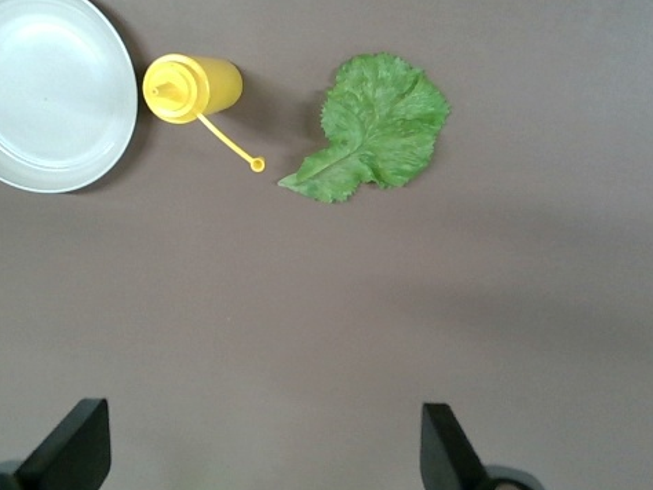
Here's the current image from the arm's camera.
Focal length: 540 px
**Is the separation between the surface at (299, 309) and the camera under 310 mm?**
No.

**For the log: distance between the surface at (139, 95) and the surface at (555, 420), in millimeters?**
560

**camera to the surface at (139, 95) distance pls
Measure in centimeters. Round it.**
50

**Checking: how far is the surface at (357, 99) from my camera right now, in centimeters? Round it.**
49

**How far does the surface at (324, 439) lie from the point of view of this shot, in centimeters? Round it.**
63

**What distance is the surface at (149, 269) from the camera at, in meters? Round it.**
0.56

